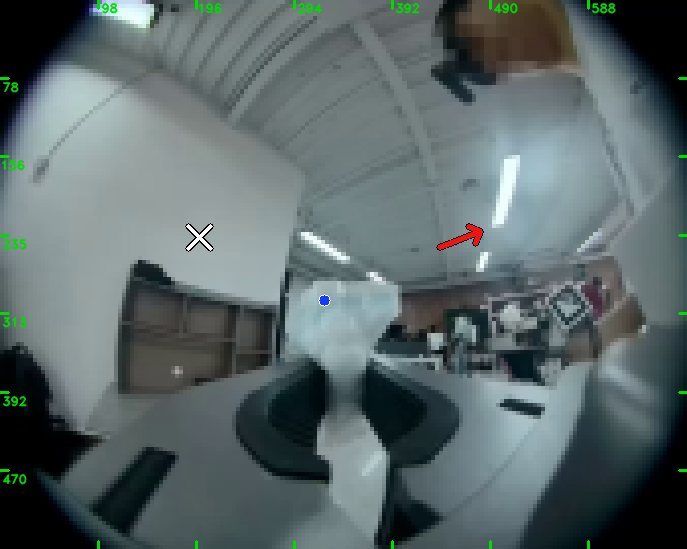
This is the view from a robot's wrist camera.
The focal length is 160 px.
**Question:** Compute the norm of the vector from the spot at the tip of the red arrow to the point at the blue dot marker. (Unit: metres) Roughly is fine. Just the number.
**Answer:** 3.6

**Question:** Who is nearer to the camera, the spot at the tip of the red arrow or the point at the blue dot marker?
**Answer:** point at the blue dot marker

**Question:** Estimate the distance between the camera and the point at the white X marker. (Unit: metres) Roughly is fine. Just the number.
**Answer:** 0.8

